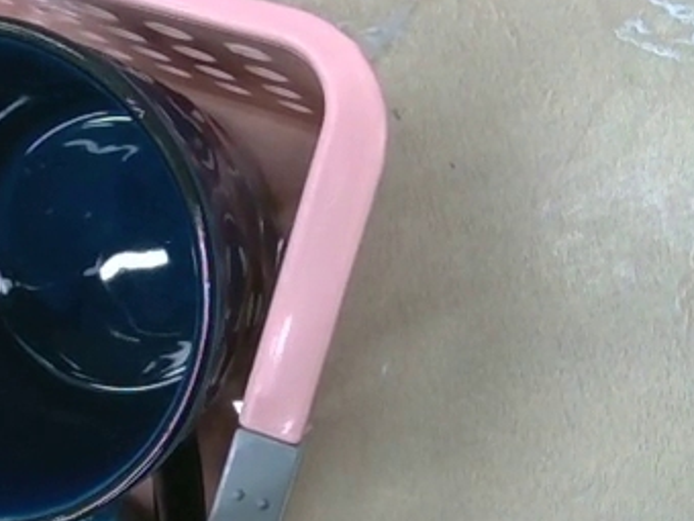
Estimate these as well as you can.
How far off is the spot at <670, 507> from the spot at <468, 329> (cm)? ~6.3 cm
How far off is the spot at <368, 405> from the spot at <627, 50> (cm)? ~10.1 cm
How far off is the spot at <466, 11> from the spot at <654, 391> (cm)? ~9.9 cm
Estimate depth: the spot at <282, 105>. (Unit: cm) ~20.8 cm
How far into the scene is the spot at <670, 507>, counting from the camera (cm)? ~21.5 cm
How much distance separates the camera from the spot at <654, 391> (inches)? ~8.5 in
